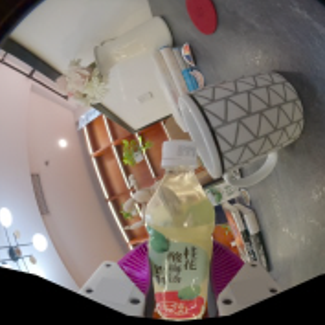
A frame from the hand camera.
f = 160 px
Estimate the real-world distance between the spot at pixel (x=301, y=180) and the spot at pixel (x=305, y=110). Use inches. Format: JSON
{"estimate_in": 3.2}
What distance is the spot at pixel (x=171, y=43) from the camera at in inches? Format: JSON
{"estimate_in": 14.4}
Give me the depth of the spot at pixel (x=98, y=131). Use inches. Format: JSON
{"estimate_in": 109.9}
Please tell me the depth of the spot at pixel (x=305, y=110) as seen from the camera. Use inches. Format: JSON
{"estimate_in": 3.5}
Work out how much farther the spot at pixel (x=292, y=245) lies from the camera than the spot at pixel (x=300, y=206) does. Use inches. Format: JSON
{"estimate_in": 1.2}
Report the depth value at the spot at pixel (x=301, y=180). Use inches. Format: JSON
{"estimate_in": 4.9}
